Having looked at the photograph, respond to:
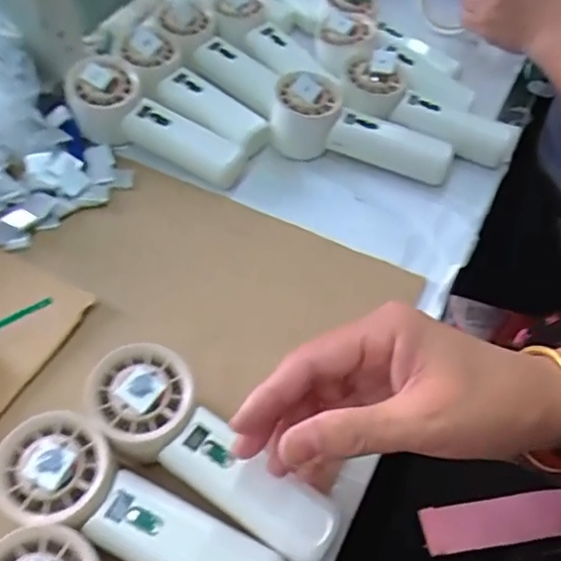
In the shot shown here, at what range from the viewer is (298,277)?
1.519 feet

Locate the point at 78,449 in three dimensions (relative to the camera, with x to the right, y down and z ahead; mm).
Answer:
(-106, 88, 310)

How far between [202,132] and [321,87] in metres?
0.11

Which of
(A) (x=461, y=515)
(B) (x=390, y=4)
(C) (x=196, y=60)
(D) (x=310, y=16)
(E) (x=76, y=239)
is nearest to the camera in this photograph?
(A) (x=461, y=515)

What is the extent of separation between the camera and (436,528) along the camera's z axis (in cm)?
43.3

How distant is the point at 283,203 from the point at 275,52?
158 mm

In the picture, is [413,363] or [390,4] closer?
[413,363]

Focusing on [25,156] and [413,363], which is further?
[25,156]

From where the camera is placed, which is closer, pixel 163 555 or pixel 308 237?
pixel 163 555

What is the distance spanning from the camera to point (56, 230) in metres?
0.47

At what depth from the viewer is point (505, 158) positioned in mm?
519

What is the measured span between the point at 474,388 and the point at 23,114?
444 mm

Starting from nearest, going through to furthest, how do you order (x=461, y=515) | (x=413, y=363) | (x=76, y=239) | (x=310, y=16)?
(x=413, y=363), (x=461, y=515), (x=76, y=239), (x=310, y=16)

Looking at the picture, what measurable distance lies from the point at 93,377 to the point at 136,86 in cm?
27.4

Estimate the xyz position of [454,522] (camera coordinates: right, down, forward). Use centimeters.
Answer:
(12.7, 17.8, 43.5)

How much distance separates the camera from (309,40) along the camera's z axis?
56.7cm

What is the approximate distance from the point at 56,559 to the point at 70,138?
34.9cm

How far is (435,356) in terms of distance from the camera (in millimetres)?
276

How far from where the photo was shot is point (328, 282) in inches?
18.07

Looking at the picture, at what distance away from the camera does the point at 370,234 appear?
0.51 metres

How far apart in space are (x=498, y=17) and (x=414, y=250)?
0.27m

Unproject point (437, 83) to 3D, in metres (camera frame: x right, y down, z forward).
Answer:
(0.142, -0.178, 0.536)

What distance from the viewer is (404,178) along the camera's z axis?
0.50m
